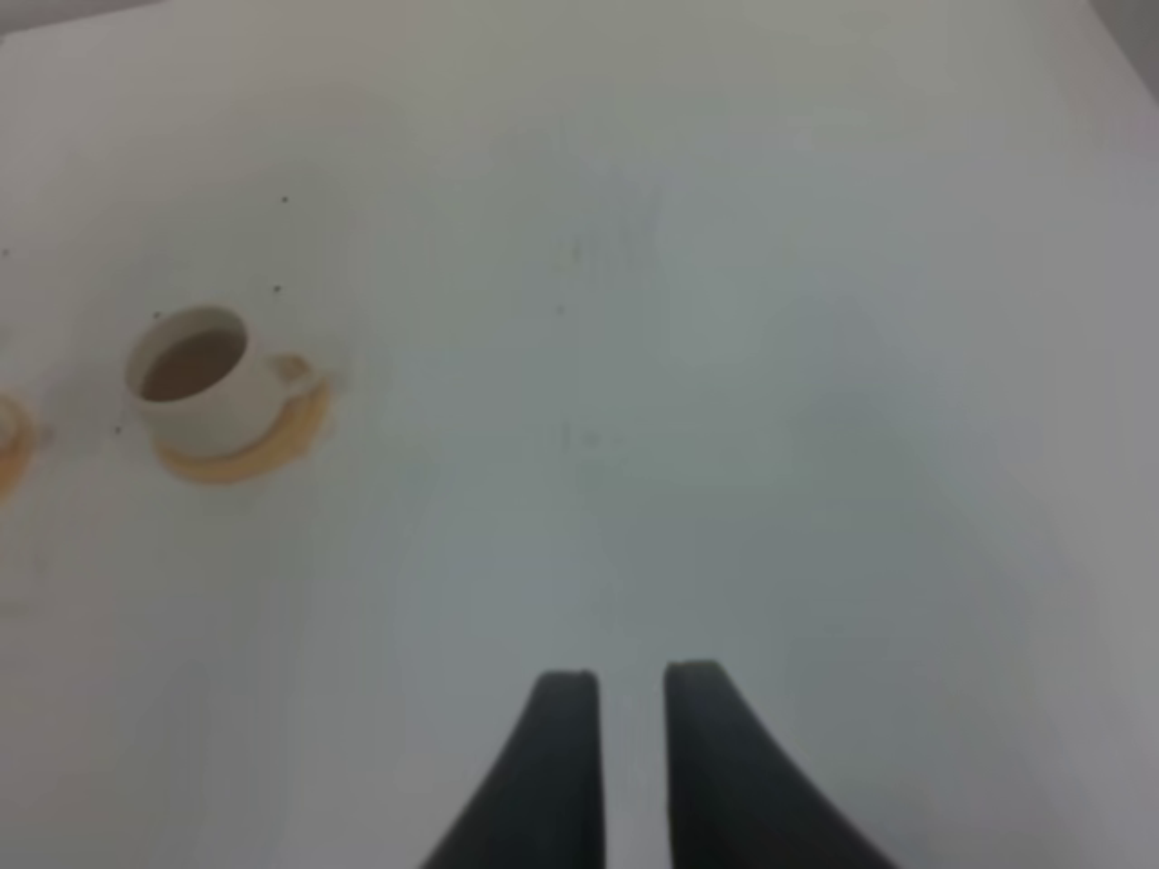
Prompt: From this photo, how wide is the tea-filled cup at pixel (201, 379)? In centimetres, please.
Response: Maybe 6.6 centimetres.

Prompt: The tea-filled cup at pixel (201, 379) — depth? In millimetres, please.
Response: 471 millimetres.

